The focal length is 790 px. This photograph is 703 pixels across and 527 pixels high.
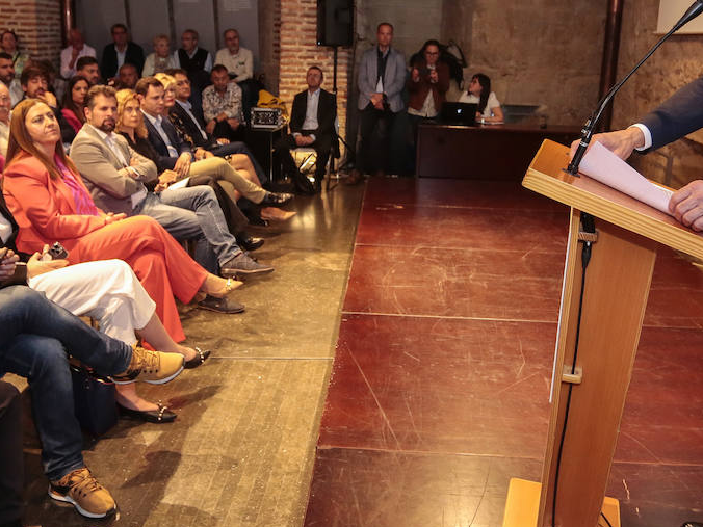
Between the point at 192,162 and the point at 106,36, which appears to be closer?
the point at 192,162

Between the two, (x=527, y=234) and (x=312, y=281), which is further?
(x=527, y=234)

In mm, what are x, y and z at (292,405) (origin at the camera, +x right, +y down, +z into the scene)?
(-212, 509, 2932)

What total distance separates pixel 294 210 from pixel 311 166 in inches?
32.4

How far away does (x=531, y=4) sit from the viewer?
25.7 ft

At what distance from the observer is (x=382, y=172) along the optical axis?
7.49 metres

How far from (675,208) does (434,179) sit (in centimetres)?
558

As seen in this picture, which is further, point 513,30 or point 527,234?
point 513,30

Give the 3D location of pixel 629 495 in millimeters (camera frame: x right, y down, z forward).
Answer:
(807, 665, 2367)

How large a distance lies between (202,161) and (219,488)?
9.30ft

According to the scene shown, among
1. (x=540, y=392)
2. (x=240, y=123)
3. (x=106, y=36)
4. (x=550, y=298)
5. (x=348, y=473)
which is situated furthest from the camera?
(x=106, y=36)

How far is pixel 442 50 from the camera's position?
7.73 m

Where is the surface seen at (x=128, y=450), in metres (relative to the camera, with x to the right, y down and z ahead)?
(-0.73, 0.60, 2.65)

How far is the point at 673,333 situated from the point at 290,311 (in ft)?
5.73

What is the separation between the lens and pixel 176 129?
16.8ft

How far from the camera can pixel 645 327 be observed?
11.7 feet

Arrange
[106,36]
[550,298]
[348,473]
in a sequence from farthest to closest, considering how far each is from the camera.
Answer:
[106,36], [550,298], [348,473]

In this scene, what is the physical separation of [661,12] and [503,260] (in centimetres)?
251

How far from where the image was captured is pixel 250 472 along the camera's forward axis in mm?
2538

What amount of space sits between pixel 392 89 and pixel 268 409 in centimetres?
512

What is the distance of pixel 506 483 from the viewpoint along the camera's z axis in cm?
244

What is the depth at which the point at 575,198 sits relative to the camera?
1.47 metres

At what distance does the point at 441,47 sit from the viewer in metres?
7.80
